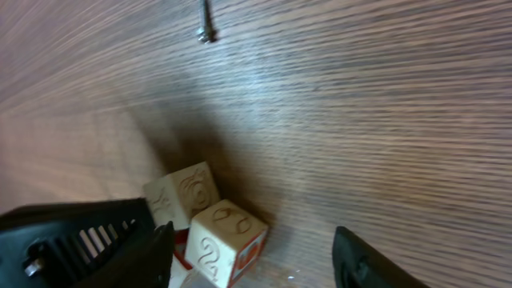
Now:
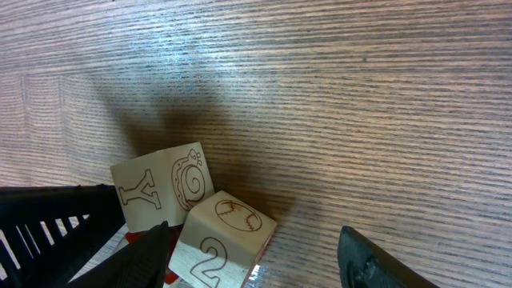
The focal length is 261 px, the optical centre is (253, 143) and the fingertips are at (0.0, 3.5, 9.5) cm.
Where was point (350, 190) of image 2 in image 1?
[319, 199]
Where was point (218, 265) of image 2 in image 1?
[214, 258]
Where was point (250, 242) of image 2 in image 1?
[235, 242]
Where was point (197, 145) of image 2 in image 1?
[203, 164]
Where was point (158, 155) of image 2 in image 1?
[169, 177]
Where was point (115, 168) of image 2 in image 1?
[146, 186]
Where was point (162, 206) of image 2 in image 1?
[175, 214]
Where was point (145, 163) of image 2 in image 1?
[162, 183]
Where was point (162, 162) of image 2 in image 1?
[172, 182]
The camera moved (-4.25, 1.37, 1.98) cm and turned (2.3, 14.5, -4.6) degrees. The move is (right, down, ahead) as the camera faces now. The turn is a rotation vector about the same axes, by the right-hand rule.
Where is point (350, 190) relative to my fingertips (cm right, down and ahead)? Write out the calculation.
Same point in image 1: (319, 199)
Lens distortion: small
Corrected for the turn = (319, 199) rotated by (-2.3, -14.5, 4.6) degrees = (247, 211)
Disparity in x = 247 - 350 = -103 px
Pixels from centre = 247 - 253 = -6 px
Depth = (focal length * move right - pixels from centre * move ahead) / disparity = (261 * (-4.25) - (-6) * 1.98) / (-103) = (-1109.25 - (-11.88)) / (-103) = -1097.37 / (-103) = 10.7 cm
Right of the camera = (x - centre x) * depth / focal length = (350 - 253) * 10.7 / 261 = 4.0 cm
Down from the camera = (y - centre y) * depth / focal length = (190 - 143) * 10.7 / 261 = 1.9 cm
From the fingertips = (right, down, depth) - fingertips = (4.0, 1.9, 10.7) - (0.0, 3.5, 9.5) = (4.0, -1.6, 1.2) cm
Is that point where the fingertips would close? no
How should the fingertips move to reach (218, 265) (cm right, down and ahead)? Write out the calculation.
Same point in image 1: (214, 258)
Lens distortion: small
Corrected for the turn = (214, 258) rotated by (-2.3, -14.5, 4.6) degrees = (130, 274)
Disparity in x = 130 - 218 = -88 px
Pixels from centre = 130 - 253 = -123 px
Depth = (focal length * move right - pixels from centre * move ahead) / disparity = (261 * (-4.25) - (-123) * 1.98) / (-88) = (-1109.25 - (-243.54)) / (-88) = -865.71 / (-88) = 9.8 cm
Right of the camera = (x - centre x) * depth / focal length = (218 - 253) * 9.8 / 261 = -1.3 cm
Down from the camera = (y - centre y) * depth / focal length = (265 - 143) * 9.8 / 261 = 4.6 cm
From the fingertips = (right, down, depth) - fingertips = (-1.3, 4.6, 9.8) - (0.0, 3.5, 9.5) = (-1.3, 1.1, 0.3) cm
Is that point where the fingertips would close? maybe
